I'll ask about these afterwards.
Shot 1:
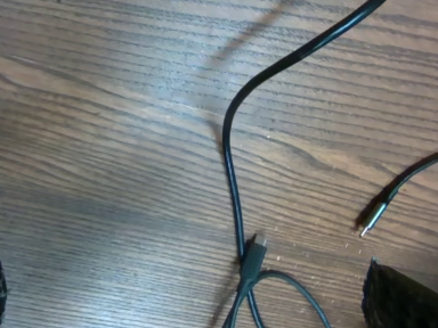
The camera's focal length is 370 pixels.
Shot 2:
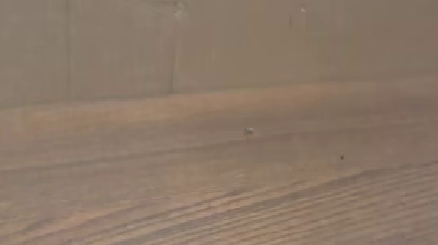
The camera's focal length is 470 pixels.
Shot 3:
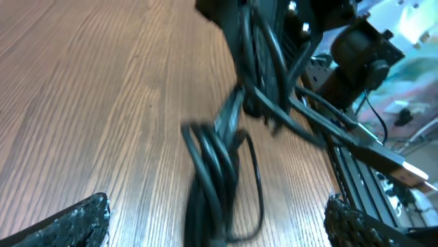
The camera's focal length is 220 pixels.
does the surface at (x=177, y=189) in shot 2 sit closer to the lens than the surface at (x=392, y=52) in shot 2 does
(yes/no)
yes
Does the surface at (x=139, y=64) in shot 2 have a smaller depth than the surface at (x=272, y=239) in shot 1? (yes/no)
no
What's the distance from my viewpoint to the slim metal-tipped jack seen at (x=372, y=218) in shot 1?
approx. 0.278 metres
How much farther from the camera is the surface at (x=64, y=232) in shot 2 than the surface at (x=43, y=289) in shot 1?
0.137 metres
